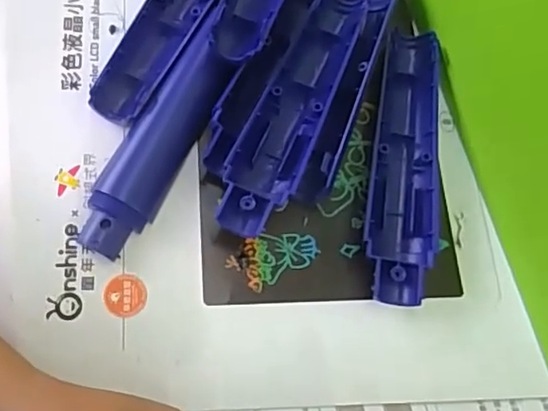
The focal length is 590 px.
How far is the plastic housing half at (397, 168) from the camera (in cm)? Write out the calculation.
Opposite edges: (421, 34), (395, 305)
True size ≈ 15.8 cm
Apparent size = √((421 − 395)² + (305 − 34)²) = 272 px
Depth = focal length × true size / apparent size = 590 × 15.8 / 272 = 34.3 cm
